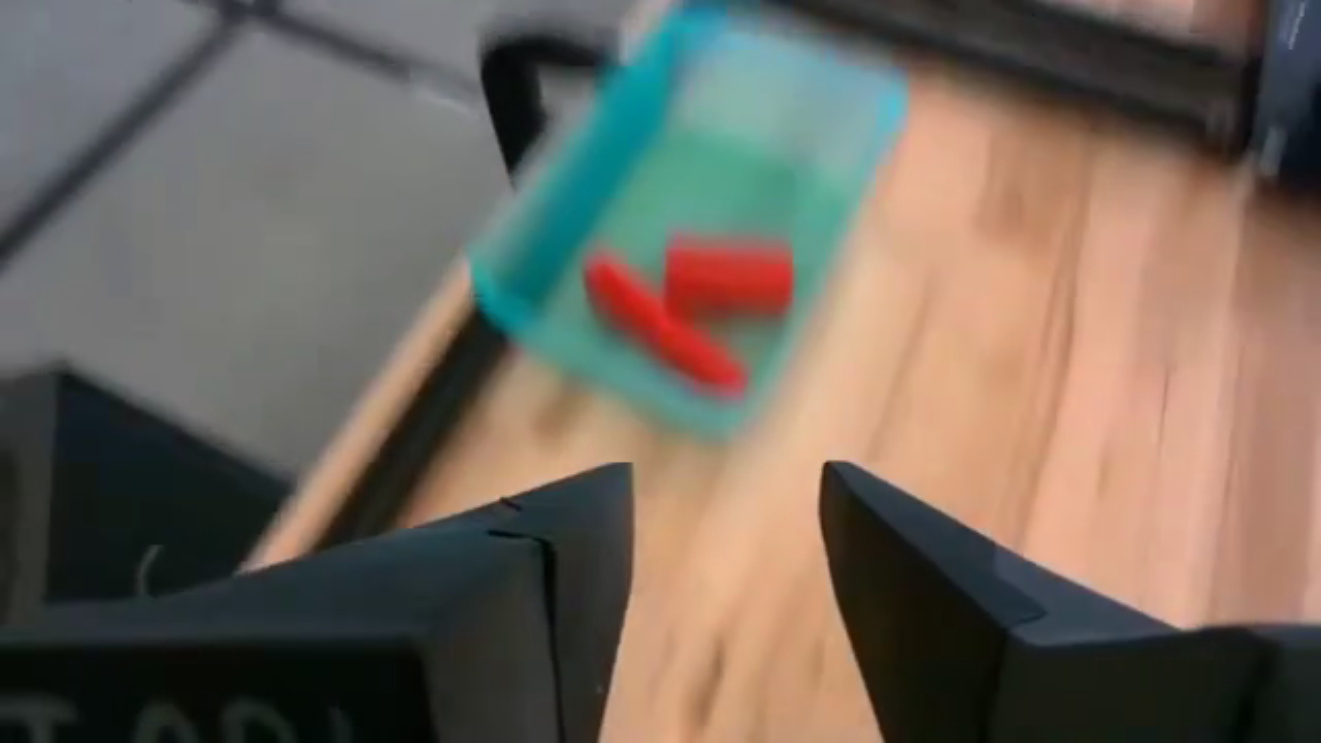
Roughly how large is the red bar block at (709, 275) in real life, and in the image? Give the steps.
Actual span ≈ 5.7 cm
Opposite edges: (665, 275), (791, 275)
Span in pixels = 791 - 665 = 126 px
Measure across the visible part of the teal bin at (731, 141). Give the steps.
Actual span ≈ 13.7 cm
Opposite edges: (560, 133), (828, 272)
Span in pixels = sqrt((828 - 560)^2 + (272 - 133)^2) = 302 px
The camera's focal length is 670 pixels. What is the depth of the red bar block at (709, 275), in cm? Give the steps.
Depth = focal length * actual span / span in pixels = 670 * 5.7 / 126 = 30.3 cm
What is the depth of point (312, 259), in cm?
131.6
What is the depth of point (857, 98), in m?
0.306
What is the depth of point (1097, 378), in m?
0.305
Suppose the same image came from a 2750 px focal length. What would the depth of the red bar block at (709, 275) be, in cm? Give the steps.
Depth = focal length * actual span / span in pixels = 2750 * 5.7 / 126 = 124.4 cm
